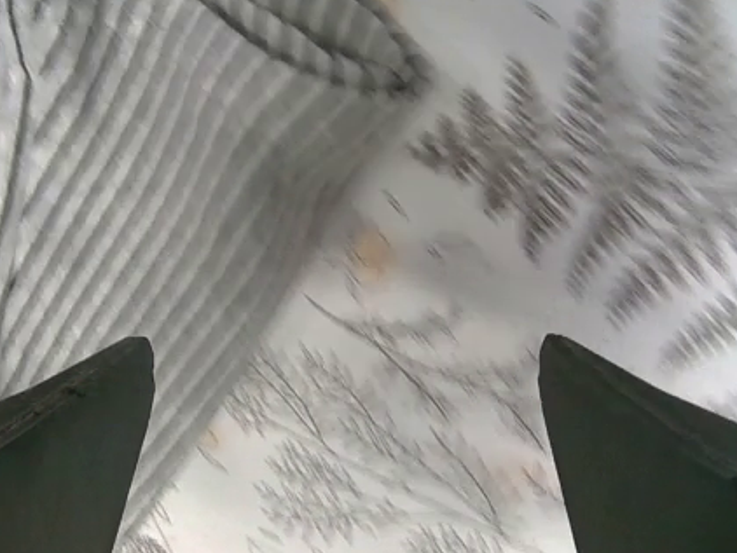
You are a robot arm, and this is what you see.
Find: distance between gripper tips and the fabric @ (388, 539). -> 0.100 m
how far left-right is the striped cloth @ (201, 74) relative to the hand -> 0.035 m to the left
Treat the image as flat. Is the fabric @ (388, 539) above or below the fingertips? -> below
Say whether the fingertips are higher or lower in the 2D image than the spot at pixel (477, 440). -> higher
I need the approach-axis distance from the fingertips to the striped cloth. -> 0.060 m
